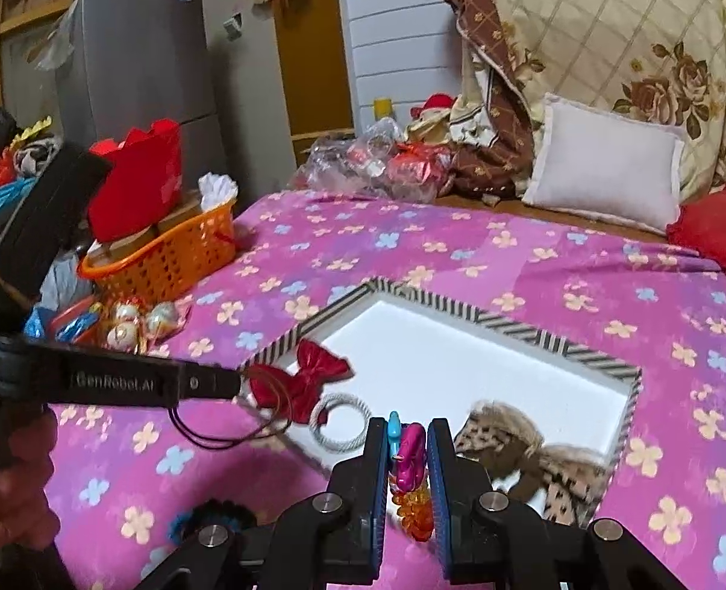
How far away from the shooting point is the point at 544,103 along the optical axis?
88.2cm

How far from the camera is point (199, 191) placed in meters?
0.676

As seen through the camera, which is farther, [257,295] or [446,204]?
[446,204]

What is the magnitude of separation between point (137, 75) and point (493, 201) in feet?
4.490

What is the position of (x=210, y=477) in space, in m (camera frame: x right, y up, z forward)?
(-0.141, -0.157, 0.283)

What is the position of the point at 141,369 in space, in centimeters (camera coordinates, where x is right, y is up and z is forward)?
(-8.5, -2.6, 12.1)

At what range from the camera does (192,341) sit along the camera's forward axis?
0.479m

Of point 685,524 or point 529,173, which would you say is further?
point 529,173

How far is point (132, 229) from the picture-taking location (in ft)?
1.781

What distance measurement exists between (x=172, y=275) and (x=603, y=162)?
986 mm

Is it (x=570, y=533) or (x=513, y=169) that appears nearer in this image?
(x=570, y=533)

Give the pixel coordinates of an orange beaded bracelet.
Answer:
(412, 502)

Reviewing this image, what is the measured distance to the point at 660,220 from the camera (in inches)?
25.71

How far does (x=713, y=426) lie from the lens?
21.8cm

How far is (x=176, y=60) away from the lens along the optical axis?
1163 mm

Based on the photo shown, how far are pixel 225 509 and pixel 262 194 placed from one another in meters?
1.694

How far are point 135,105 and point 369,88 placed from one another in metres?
0.885

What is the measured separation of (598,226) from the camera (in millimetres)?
716
